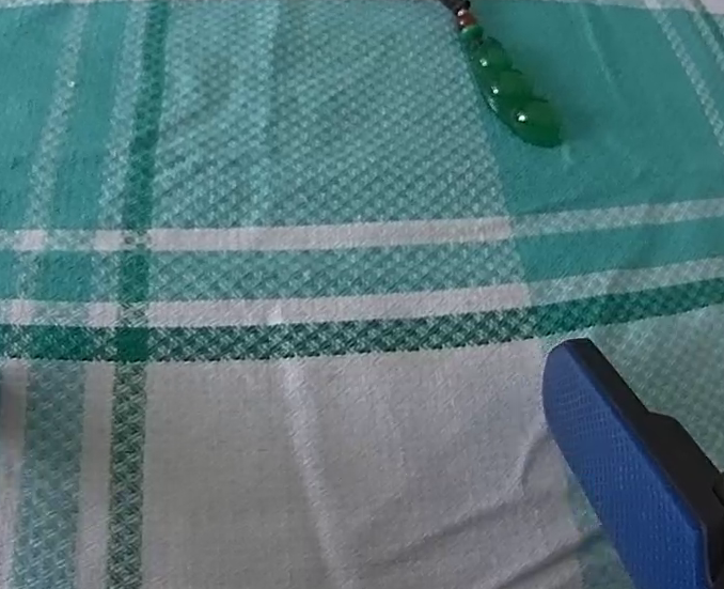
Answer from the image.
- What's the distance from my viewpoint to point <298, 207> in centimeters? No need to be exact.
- 13 cm
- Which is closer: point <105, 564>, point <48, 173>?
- point <105, 564>
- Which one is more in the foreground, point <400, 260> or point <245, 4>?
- point <400, 260>
